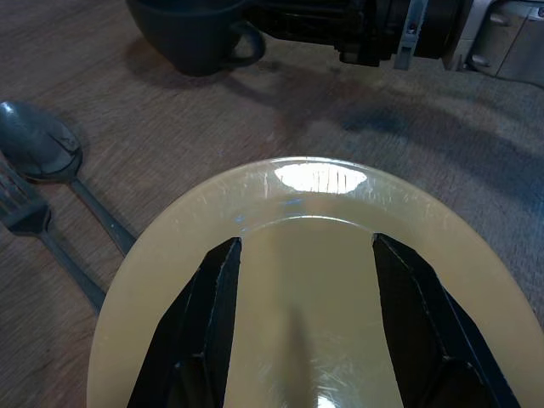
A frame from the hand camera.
Input: Looking at this photo, is the spot at pixel (219, 25) farther from the camera than the spot at pixel (381, 189)? Reply YES or NO.
Output: YES.
Input: How far from the camera would you say the spot at pixel (78, 155) is? Use a full sentence.
Output: From the lens, the spot at pixel (78, 155) is about 22.2 cm away.
Input: Quick one: depth of the spot at pixel (189, 297)? Use a full sentence.
Output: The z-distance from the camera to the spot at pixel (189, 297) is 7.7 cm.
Input: For the log: distance between the spot at pixel (203, 264) and the spot at pixel (189, 297)? Use a full sentence.
Output: The Euclidean distance from the spot at pixel (203, 264) to the spot at pixel (189, 297) measures 1.2 cm.
Input: What depth would a depth sensor at the camera report for the spot at pixel (334, 203)? Use a full sentence.
Output: Relative to the camera, the spot at pixel (334, 203) sits at a depth of 20.2 cm.
